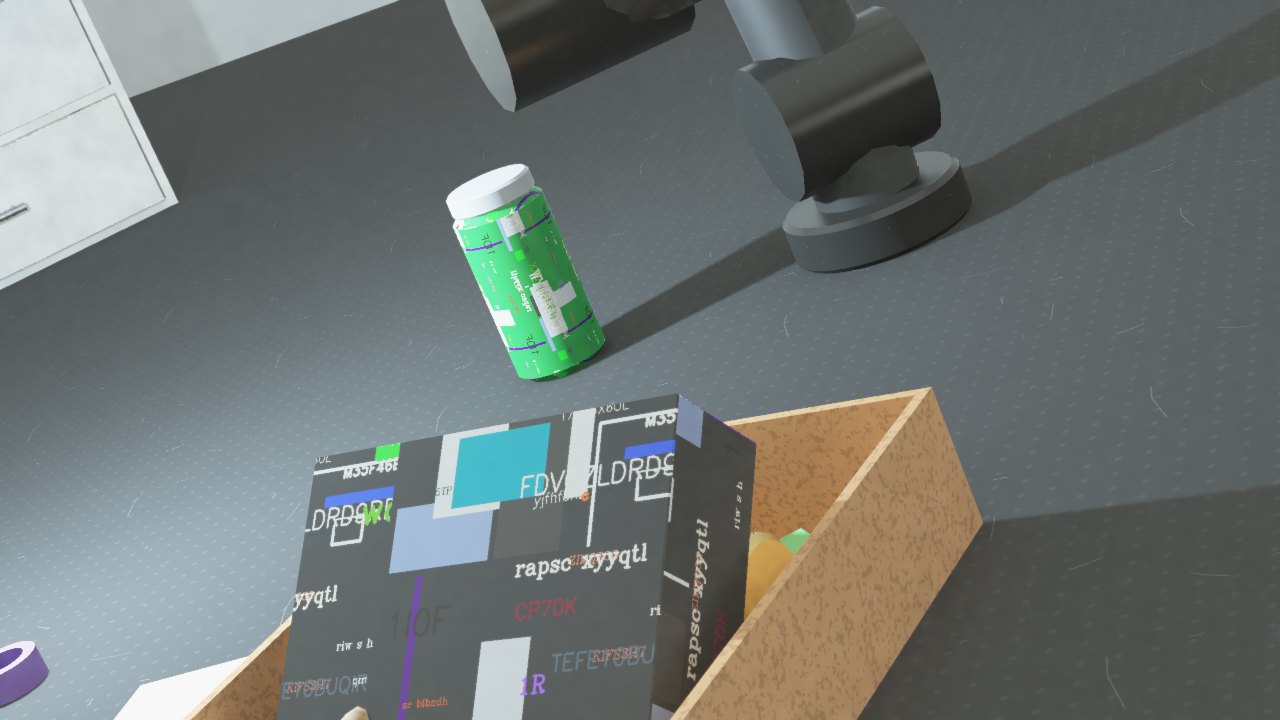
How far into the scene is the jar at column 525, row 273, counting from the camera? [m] I'd estimate 1.53 m.
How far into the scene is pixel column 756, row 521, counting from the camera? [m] I'd estimate 1.14 m.
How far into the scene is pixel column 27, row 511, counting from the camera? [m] I'd estimate 1.78 m.
